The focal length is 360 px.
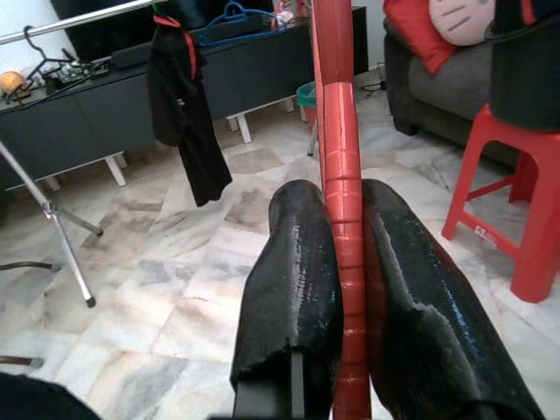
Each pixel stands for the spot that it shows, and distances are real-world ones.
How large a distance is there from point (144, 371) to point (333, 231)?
1.037 metres

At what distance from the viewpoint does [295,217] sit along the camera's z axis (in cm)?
6.8

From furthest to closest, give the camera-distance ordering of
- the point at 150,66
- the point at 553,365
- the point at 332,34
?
the point at 150,66
the point at 553,365
the point at 332,34

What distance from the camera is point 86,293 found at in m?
1.161

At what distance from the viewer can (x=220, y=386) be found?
2.840 ft

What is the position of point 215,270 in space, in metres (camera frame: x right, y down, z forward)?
(-0.218, 0.222, 1.190)

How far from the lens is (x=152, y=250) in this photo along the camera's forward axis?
1353 millimetres

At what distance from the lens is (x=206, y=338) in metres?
0.983

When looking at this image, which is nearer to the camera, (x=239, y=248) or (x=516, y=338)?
(x=516, y=338)

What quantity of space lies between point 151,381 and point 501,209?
1.179m

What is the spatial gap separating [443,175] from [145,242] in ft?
3.944

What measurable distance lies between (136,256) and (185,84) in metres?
0.667

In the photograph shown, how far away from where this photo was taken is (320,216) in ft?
0.228

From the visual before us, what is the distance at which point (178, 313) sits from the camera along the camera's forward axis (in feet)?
3.520

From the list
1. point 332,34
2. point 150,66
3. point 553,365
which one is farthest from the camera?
point 150,66

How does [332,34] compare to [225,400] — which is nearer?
[332,34]

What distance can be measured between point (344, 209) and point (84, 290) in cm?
130.2

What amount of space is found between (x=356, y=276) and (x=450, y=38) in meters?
1.448

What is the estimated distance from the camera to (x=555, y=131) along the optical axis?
2.481 ft

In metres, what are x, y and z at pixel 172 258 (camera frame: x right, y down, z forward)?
(-0.394, 0.196, 1.290)

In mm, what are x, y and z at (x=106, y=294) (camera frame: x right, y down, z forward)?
(-598, 307, 1205)

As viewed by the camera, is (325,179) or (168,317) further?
(168,317)

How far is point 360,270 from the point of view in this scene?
7.1 centimetres
